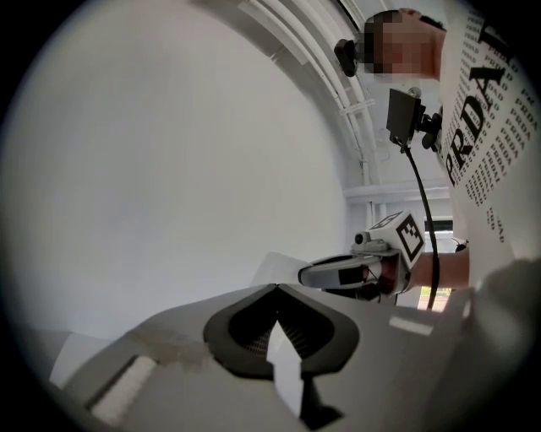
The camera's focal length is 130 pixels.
I'd like the distance from the camera to point (210, 164). (Unit: millimetres)
Looks like 423 mm.

I want to know how far point (331, 235) is from the camera. (Unit: millimetres)
1206 mm from the camera.

Kindly provide the distance between point (379, 135) and point (331, 235). (Unit: millimetres)
They're about 1951 mm apart.

How far does the camera sit from point (379, 135)? (Unit: millimetres)
About 1513 mm from the camera.

How far is point (176, 122) from me, looking through this camera? (Unit: millimetres)
Roughly 324 mm.

Which is nearest the camera out of point (191, 175) and point (263, 182)?
Point (191, 175) is closest.

What depth does the camera see point (302, 143) at? (Unit: millimetres)
Estimated at 867 mm.

